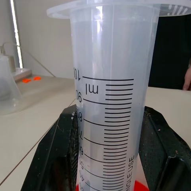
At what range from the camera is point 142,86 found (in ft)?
0.231

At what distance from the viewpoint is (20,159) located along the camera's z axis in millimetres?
248

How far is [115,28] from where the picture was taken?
0.061 metres

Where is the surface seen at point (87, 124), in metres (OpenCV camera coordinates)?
(-0.004, 0.014, 0.077)

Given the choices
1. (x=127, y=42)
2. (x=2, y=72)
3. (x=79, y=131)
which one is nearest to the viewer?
(x=127, y=42)

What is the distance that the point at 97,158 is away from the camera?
8.0cm

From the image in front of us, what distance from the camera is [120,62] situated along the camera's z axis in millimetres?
64

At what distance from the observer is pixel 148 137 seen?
0.073m

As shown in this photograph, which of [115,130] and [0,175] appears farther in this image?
[0,175]

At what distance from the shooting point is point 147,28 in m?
0.064

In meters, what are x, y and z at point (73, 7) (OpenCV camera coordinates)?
(-0.009, -0.037, 0.065)

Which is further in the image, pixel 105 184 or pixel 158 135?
pixel 105 184

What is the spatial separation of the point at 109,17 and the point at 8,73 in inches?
15.37

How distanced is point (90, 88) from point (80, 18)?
30mm

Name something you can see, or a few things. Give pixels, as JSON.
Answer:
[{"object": "colourless clear cup", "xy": [1, 85]}]

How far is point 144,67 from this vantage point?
0.068 metres

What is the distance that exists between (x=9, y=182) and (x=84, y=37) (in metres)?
0.234

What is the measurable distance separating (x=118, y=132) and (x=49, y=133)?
3.1 cm
